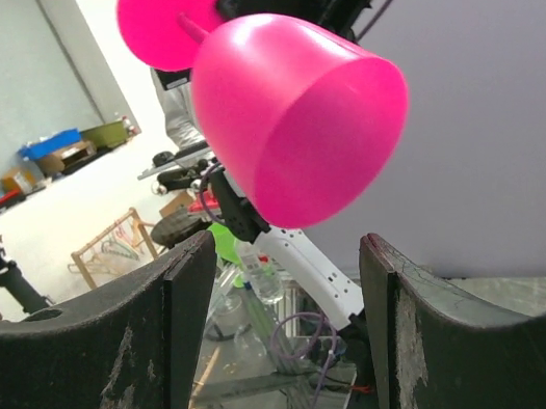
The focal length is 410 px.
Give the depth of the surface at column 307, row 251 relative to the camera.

About 64.3 cm from the camera.

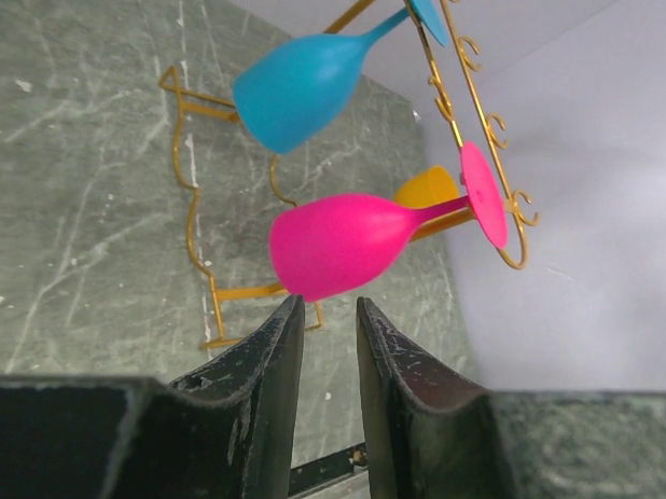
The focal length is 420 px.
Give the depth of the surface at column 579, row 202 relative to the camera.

About 79.5 cm from the camera.

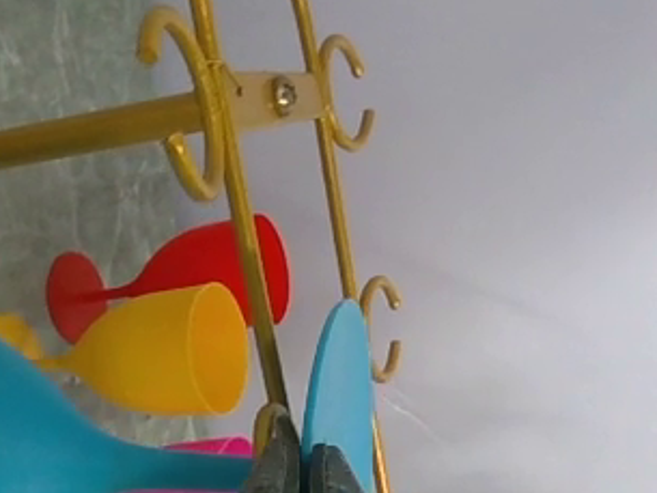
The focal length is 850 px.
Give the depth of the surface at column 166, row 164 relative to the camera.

About 83.6 cm from the camera.

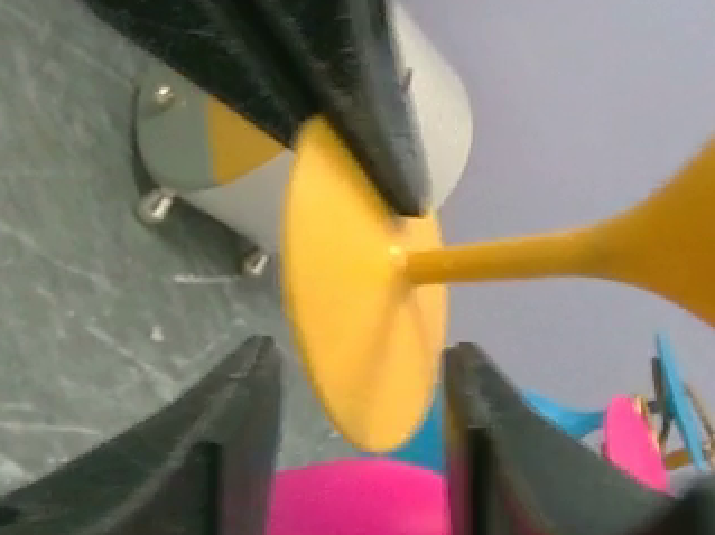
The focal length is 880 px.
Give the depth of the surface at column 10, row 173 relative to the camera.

About 62.4 cm from the camera.

